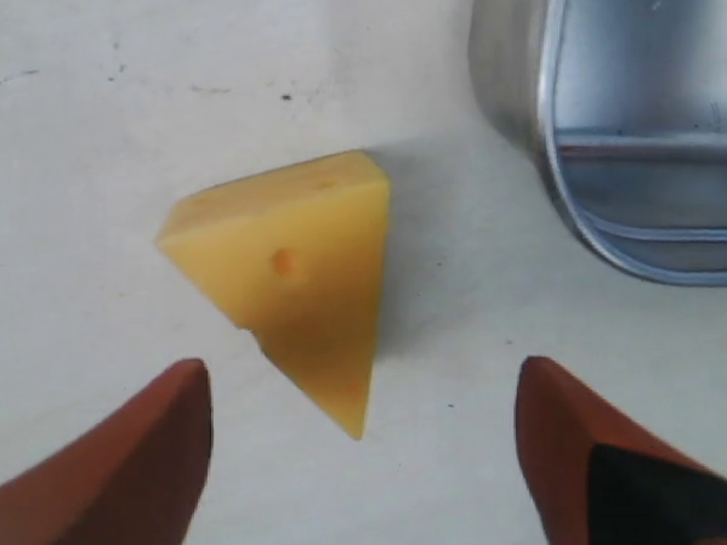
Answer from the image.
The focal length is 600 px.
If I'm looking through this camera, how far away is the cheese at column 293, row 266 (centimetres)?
~13 cm
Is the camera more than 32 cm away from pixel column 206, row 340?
No
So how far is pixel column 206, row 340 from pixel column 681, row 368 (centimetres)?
~16 cm
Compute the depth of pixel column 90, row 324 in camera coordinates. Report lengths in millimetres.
~158 mm
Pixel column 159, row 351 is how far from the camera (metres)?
~0.17 m
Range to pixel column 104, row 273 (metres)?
~0.15 m
